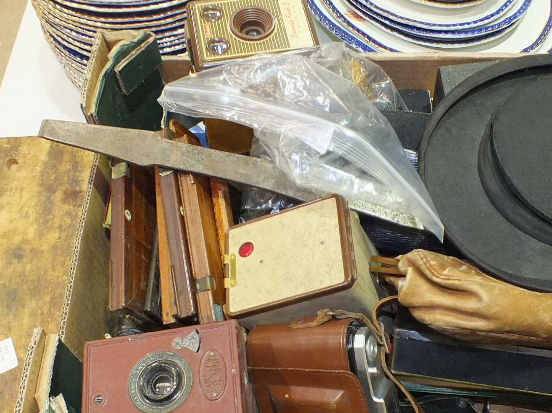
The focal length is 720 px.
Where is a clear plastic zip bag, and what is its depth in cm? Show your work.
Location: (312, 126)
Edges: (200, 72), (440, 223)
Span in pixels = sqrt((440 - 200)^2 + (223 - 72)^2) = 284 px
Actual span: about 25.6 cm
Distance from the camera = focal length * actual span / span in pixels = 720 * 25.6 / 284 = 64.9 cm
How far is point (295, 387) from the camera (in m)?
0.597
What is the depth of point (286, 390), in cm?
59.9
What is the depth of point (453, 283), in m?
0.561
